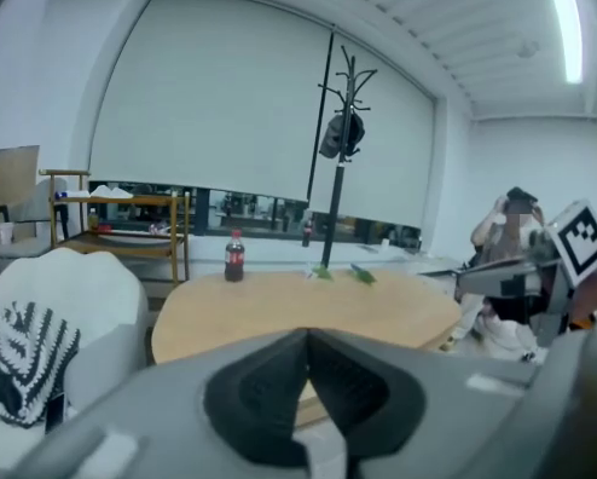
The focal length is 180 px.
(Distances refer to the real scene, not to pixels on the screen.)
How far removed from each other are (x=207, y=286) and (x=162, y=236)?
65.5 cm

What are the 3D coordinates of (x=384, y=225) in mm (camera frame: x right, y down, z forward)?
(1145, -180, 2269)

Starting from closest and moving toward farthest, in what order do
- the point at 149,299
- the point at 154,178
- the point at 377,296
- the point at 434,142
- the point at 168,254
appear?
the point at 377,296 → the point at 168,254 → the point at 149,299 → the point at 154,178 → the point at 434,142

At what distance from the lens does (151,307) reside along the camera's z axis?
2.414ft

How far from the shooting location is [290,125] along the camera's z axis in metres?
1.304

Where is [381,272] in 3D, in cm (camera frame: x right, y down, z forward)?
(41.0, 16.8, 85.1)

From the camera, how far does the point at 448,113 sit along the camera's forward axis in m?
1.778

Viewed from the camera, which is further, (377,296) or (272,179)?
(272,179)

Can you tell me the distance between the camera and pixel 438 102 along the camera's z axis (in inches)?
71.77

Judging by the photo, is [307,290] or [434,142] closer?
[307,290]

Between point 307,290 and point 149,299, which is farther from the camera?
point 149,299

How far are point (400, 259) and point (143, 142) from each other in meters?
2.549

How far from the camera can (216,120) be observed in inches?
43.41

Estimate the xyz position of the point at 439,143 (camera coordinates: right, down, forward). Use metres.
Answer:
(1.950, -1.324, 1.945)

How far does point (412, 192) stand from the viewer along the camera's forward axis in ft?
6.642

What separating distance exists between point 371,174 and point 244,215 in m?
1.317

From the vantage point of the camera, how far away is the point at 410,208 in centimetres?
206.9

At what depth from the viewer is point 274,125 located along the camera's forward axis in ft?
4.142

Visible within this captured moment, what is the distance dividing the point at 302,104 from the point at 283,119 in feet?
0.739

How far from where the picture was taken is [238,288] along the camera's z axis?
20.68 inches

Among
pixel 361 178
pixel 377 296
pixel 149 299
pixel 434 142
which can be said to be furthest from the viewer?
pixel 434 142

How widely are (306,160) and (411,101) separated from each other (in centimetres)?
174.3

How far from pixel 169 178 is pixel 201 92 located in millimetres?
664
